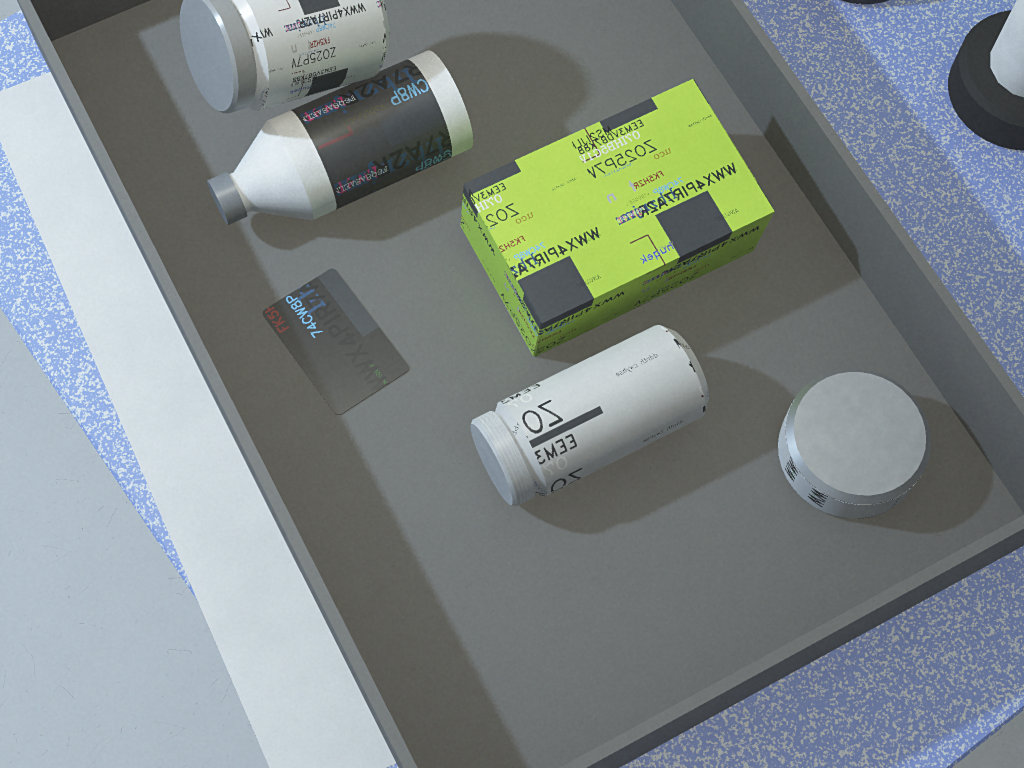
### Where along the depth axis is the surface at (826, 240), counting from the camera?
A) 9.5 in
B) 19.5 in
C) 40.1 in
C) 40.1 in

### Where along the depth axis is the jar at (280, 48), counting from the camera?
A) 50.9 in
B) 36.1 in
B) 36.1 in

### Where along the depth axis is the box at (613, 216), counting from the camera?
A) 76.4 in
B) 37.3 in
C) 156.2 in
B) 37.3 in

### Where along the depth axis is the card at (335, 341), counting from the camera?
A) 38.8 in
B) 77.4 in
A) 38.8 in

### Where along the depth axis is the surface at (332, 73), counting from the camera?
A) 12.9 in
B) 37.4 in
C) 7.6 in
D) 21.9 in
B) 37.4 in

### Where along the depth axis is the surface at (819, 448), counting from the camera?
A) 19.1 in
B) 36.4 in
B) 36.4 in

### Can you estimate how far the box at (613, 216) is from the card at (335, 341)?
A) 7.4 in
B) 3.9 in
A) 7.4 in

